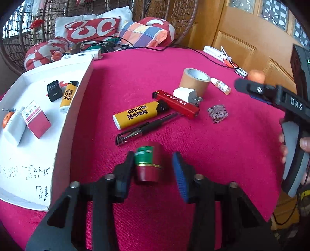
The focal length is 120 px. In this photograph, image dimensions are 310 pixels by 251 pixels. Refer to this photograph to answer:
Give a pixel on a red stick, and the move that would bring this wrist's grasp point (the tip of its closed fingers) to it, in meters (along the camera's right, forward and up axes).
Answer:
(176, 103), offset (0.034, 0.038, 0.068)

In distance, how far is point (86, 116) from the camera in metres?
0.153

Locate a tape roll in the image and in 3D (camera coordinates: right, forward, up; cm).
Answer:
[193, 82], at (6.6, 17.6, 7.0)

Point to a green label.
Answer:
(148, 160)

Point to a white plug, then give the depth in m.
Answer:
(186, 94), 0.167 m

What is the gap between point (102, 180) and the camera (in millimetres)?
67

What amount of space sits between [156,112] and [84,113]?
10.7cm

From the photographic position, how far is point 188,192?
6.1cm

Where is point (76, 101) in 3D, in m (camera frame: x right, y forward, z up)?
(-0.104, 0.134, 0.033)

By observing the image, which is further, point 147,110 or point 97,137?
point 147,110

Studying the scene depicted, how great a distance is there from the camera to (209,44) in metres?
0.520

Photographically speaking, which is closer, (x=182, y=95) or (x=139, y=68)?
(x=182, y=95)

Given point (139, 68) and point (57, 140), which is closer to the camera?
point (57, 140)

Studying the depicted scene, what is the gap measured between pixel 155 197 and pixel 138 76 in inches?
8.95

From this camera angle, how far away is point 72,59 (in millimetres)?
209

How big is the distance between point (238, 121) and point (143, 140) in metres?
0.189

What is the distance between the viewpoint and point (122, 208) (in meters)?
0.091

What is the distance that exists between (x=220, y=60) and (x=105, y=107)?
1.927 feet

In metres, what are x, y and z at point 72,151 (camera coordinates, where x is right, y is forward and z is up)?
(-0.096, 0.117, -0.031)

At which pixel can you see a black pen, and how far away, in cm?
(147, 126), 14.8 cm

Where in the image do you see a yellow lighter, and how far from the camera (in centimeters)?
[136,114], 15.3 centimeters

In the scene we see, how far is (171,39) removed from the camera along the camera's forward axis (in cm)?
40.4

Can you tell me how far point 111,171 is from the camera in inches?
4.45
